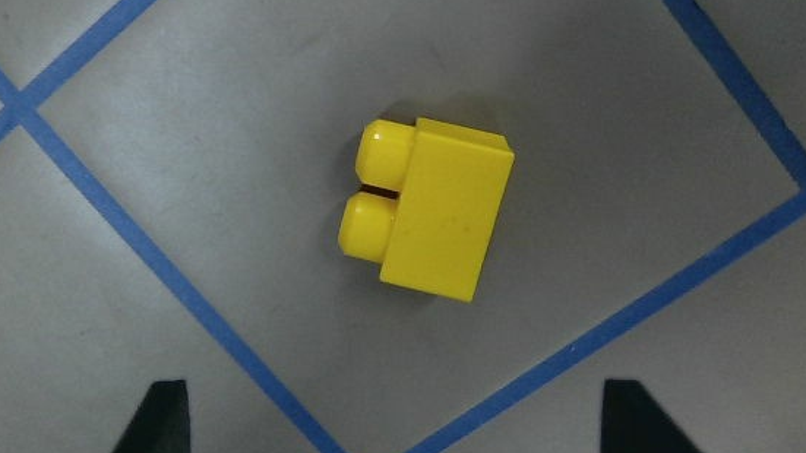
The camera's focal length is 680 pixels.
1. Are my finger tips less than 200 mm off from the block at pixel (x=420, y=219)? Reply YES or NO.
YES.
